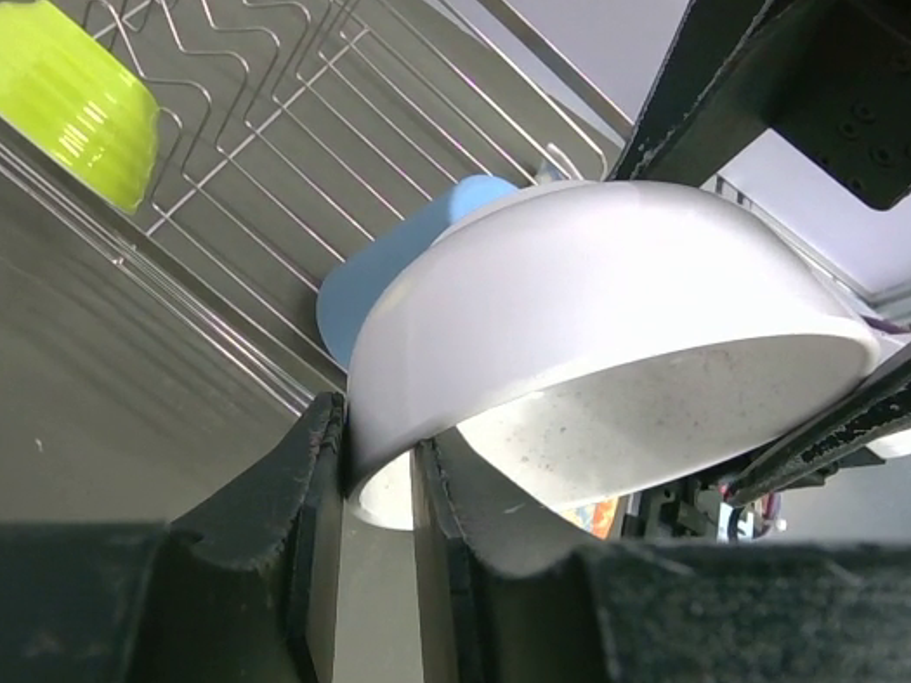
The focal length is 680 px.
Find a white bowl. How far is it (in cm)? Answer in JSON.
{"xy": [616, 338], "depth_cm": 10.0}
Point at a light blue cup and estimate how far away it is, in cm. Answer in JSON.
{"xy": [354, 286], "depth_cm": 38.0}
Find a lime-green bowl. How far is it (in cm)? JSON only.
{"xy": [35, 66], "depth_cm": 25.8}
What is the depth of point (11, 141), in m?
0.26
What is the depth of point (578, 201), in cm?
12.0
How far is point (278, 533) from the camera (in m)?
0.07
